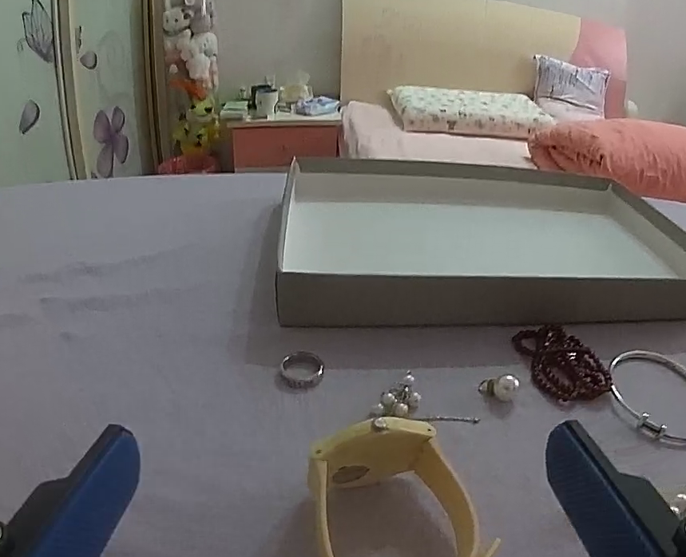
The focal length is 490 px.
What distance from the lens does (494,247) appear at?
0.364 metres

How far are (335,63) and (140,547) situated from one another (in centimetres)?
224.8

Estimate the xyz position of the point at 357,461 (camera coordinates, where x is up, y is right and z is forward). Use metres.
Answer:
(-0.065, 0.005, 0.167)

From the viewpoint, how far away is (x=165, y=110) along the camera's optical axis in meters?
2.063

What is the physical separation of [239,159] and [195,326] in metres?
1.805

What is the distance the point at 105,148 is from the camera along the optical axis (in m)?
1.604

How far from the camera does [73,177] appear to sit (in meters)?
1.389

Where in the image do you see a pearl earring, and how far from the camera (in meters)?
(504, 388), 0.222 meters

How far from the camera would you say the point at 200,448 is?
0.639 feet

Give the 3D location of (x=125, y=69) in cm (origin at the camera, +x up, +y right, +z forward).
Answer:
(85.0, -87.7, 172.3)

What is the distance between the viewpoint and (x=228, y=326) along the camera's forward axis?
0.883ft

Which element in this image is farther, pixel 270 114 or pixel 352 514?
pixel 270 114

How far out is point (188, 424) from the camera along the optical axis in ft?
0.675

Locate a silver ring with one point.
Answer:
(302, 369)

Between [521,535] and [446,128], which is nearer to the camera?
[521,535]

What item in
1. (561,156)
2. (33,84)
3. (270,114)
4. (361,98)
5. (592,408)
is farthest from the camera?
(361,98)

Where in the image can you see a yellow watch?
[388,491]

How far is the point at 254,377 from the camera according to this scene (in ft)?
0.773

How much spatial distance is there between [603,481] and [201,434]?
16.8cm

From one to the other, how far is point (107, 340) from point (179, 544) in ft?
0.455

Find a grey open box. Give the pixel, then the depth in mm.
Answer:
(500, 299), 265 mm
